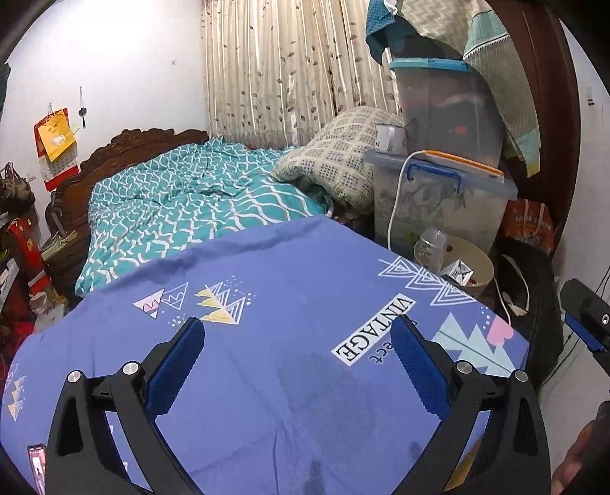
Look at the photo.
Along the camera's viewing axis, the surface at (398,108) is nine hundred ninety-four millimetres out.
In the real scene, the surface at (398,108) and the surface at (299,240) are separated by one thousand twelve millimetres, point to point.
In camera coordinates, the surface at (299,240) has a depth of five hundred seventy-nine millimetres.
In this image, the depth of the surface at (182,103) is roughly one thousand seven hundred fifty millimetres.
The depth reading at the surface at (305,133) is one thousand four hundred eighty-six millimetres.
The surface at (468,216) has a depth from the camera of four hundred ninety-three millimetres.
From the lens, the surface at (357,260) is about four hundred eighty-five millimetres away.
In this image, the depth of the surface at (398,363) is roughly two hundred sixty-five millimetres.
